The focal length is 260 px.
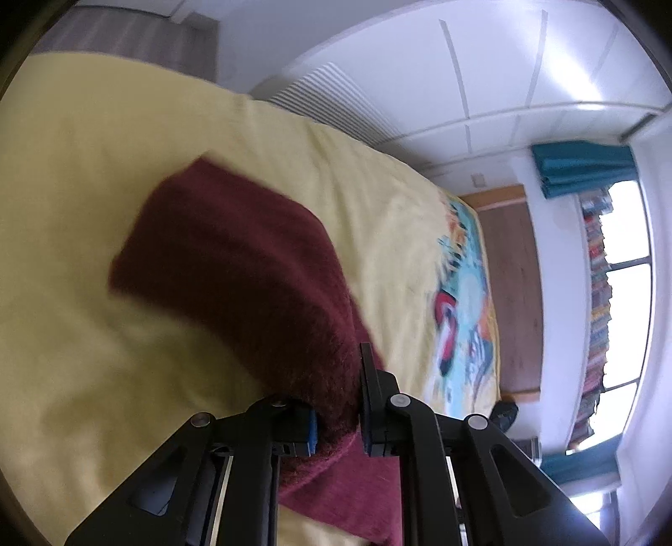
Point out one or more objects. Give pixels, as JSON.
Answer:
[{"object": "bed cover", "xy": [84, 294]}]

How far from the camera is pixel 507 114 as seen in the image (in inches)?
30.20

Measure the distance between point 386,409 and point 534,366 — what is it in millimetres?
1949

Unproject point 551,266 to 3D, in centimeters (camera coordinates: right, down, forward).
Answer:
(138.8, -10.4, 124.9)

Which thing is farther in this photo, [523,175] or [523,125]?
[523,175]

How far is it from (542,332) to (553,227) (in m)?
0.69

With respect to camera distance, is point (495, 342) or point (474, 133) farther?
point (495, 342)

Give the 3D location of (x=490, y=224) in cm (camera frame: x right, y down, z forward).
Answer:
(95.6, -36.0, 138.2)

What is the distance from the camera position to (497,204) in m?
1.34

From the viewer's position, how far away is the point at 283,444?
0.198 feet

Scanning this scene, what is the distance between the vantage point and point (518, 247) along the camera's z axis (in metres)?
1.32

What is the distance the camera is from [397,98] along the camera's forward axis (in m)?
0.67

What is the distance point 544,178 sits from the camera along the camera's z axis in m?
1.15

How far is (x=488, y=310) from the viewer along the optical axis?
1.14 meters

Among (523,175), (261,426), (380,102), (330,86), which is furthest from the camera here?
(523,175)

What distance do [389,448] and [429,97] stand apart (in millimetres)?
958

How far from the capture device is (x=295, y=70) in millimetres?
450

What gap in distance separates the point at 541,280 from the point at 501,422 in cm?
103.7
